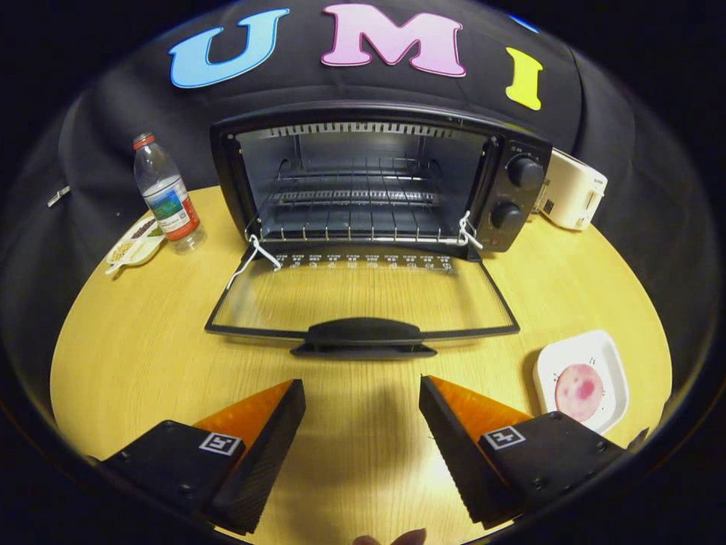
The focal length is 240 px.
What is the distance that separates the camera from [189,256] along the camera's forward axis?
330mm

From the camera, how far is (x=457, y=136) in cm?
17.1

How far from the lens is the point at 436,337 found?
18.5 cm

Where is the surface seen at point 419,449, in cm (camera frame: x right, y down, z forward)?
(4.4, 15.7, 13.6)

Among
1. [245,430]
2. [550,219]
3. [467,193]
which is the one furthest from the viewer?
[550,219]

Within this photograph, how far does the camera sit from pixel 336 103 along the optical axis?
15.3 centimetres

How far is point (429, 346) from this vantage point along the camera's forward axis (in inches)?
8.40

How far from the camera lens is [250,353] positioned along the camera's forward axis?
0.209 metres

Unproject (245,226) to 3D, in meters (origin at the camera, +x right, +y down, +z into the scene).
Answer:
(-0.138, -0.063, 0.259)

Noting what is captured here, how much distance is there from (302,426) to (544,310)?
29.9cm

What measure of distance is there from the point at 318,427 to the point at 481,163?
311 millimetres

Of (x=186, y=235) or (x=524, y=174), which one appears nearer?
(x=524, y=174)

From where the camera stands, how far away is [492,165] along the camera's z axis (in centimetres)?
19.3

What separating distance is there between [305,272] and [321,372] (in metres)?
0.144

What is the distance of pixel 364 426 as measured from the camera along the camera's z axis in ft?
0.511

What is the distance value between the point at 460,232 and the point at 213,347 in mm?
311

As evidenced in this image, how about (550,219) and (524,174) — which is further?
(550,219)
